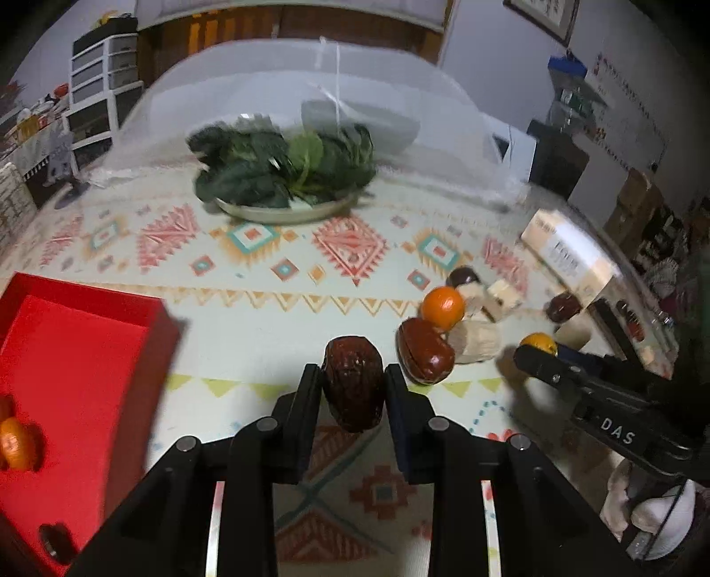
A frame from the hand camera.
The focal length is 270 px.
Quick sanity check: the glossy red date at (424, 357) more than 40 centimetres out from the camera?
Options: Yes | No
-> No
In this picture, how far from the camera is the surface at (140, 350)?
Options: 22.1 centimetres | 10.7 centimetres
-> 10.7 centimetres
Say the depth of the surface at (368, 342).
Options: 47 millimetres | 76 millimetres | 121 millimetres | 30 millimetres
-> 121 millimetres
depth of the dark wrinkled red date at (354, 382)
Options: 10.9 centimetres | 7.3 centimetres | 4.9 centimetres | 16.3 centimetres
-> 10.9 centimetres
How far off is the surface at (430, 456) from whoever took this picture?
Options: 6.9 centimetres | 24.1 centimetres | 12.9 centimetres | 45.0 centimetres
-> 6.9 centimetres
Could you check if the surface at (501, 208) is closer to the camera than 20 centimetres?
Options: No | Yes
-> No
